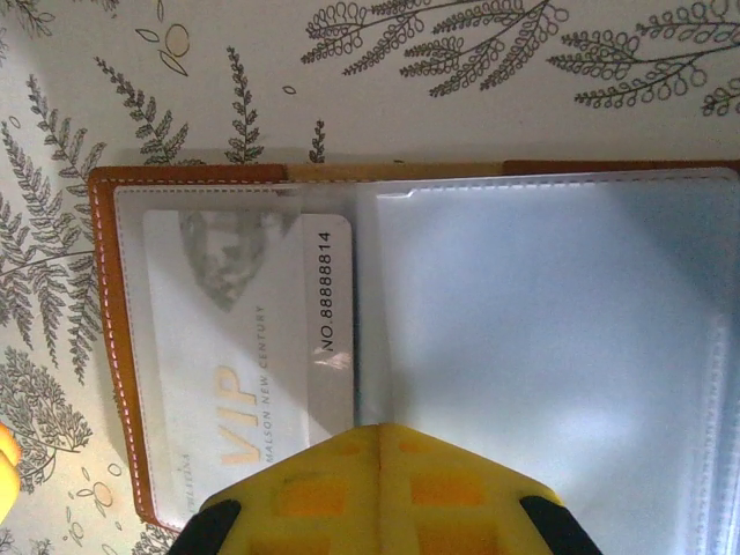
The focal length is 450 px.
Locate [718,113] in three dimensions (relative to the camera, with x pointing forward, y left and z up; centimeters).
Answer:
(6.9, -5.3, 2.5)

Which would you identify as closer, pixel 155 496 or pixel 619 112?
pixel 619 112

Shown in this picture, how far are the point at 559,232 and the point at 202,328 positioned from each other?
80 mm

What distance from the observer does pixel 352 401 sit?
9.5 cm

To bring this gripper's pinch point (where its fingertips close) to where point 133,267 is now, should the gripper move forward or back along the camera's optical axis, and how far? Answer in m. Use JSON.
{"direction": "forward", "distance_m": 0.018}

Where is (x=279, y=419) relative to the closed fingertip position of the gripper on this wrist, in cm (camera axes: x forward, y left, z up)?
(1.0, 2.3, 0.3)

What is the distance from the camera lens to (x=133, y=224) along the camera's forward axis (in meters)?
0.109

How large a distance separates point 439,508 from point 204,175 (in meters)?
0.085

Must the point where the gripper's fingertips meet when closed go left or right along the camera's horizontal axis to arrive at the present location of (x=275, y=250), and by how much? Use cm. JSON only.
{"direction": "left", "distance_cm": 2.1}

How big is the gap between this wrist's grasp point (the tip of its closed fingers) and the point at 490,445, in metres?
0.023

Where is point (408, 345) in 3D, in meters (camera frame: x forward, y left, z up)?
(0.089, -0.007, -0.013)

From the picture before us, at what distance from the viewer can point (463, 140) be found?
84mm

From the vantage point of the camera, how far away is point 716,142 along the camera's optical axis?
6.9 centimetres

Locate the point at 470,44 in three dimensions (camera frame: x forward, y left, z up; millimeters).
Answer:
(81, -17, 42)

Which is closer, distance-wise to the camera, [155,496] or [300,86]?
[300,86]

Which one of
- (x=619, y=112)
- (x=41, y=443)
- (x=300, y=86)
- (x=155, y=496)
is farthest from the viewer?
(x=41, y=443)

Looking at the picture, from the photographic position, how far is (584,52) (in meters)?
0.074

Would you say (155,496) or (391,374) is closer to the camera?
(391,374)

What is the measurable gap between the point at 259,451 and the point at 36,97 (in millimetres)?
118

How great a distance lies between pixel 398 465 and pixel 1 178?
153 mm

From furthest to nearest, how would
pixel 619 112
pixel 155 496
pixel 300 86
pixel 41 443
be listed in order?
1. pixel 41 443
2. pixel 155 496
3. pixel 300 86
4. pixel 619 112

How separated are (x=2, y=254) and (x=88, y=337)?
0.045 metres

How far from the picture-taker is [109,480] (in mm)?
148

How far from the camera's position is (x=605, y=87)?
0.242 feet

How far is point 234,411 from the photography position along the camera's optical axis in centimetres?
10.8

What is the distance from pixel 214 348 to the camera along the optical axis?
0.106 meters

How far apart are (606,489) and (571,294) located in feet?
0.126
